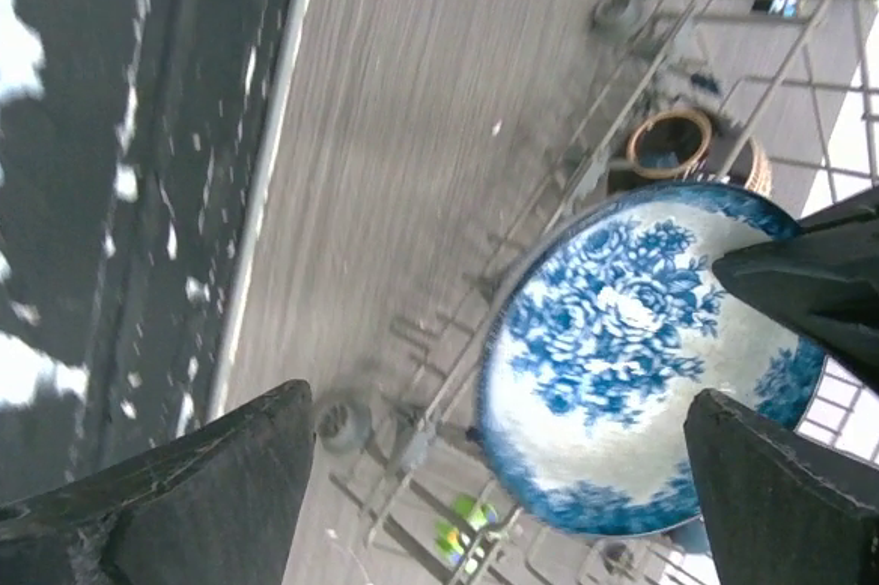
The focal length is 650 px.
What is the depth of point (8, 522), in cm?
7.1
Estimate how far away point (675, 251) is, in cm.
22.5
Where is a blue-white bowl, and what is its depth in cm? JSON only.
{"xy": [623, 333], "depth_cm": 24.1}
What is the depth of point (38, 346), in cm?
28.5
